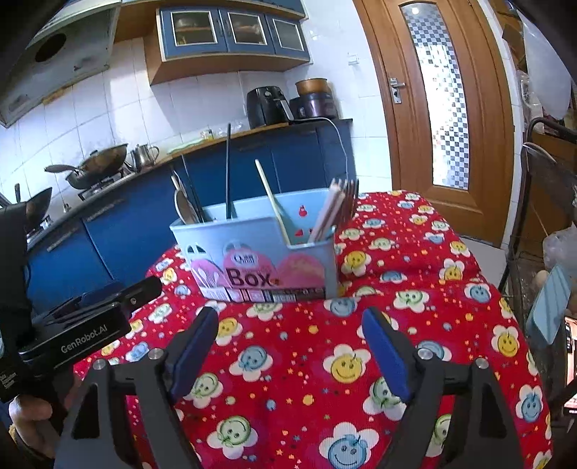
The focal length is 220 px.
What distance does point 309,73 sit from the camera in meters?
1.289

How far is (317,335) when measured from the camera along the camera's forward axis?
7.79 inches

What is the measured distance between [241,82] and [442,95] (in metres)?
1.325

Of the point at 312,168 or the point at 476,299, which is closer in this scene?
the point at 476,299

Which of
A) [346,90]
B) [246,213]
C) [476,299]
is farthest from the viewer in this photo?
[346,90]

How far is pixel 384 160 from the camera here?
134.6 cm

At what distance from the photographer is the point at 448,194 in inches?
44.25

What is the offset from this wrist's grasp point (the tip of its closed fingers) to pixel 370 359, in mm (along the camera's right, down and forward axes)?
(66, 54, 31)

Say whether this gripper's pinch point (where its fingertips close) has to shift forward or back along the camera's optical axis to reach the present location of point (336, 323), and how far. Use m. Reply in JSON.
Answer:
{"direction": "forward", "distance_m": 0.076}

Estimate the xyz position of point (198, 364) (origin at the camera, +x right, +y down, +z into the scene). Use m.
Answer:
(-0.040, 0.050, 0.083)

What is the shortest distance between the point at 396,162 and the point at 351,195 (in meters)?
1.410

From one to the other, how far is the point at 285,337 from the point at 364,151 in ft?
5.046

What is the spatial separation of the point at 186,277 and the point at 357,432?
0.345 meters

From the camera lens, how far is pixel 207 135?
112.5 cm

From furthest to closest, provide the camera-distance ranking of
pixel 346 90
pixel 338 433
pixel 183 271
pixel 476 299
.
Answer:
pixel 346 90 → pixel 183 271 → pixel 476 299 → pixel 338 433

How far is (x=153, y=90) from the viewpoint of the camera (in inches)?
33.01

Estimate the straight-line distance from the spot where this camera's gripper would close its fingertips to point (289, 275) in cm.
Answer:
10.4

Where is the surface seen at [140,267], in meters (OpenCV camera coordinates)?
(-0.539, 0.059, 0.669)

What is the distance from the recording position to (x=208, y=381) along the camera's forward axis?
0.564 ft

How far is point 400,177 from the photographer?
4.341 feet

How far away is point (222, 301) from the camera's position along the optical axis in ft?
0.896

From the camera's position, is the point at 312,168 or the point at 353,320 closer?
the point at 353,320

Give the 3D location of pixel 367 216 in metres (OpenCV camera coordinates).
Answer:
(0.145, -0.063, 0.389)

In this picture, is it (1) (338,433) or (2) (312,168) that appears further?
(2) (312,168)

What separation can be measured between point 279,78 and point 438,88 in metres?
1.215

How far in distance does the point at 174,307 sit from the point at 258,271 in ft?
0.485

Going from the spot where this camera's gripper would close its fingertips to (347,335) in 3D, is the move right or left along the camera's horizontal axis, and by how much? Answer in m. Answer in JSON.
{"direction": "right", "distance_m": 0.053}
